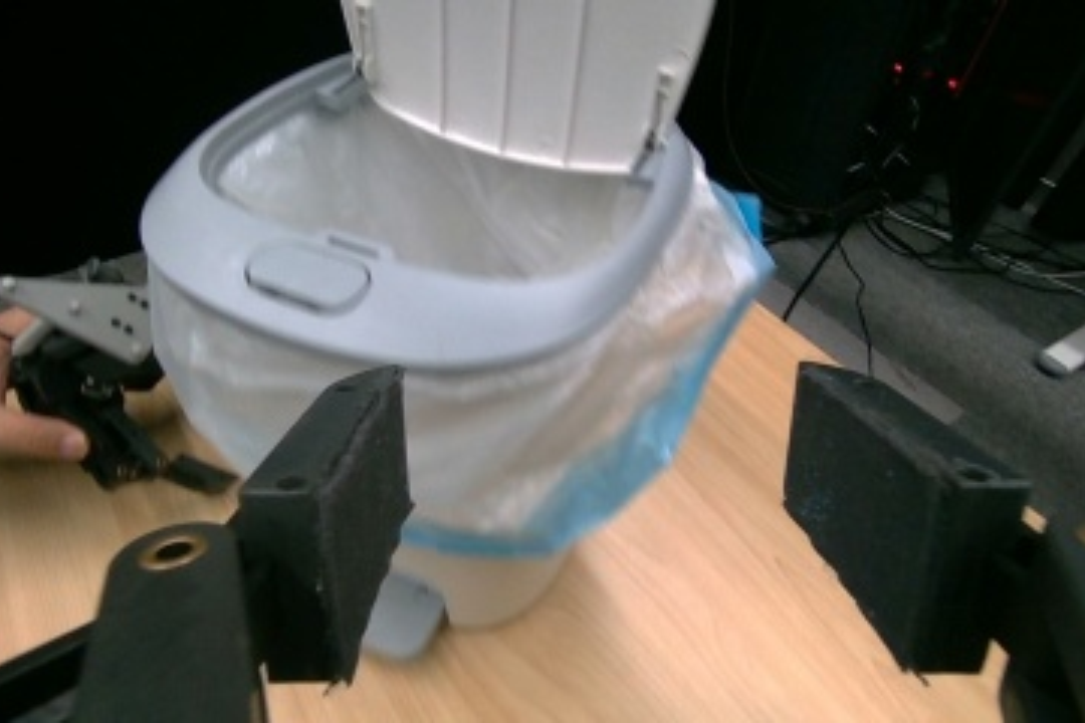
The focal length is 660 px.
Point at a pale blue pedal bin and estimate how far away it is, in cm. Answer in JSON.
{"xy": [435, 302], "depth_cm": 19.8}
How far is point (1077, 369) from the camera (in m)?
1.51
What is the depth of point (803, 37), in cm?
157.7
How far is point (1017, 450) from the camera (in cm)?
135.0
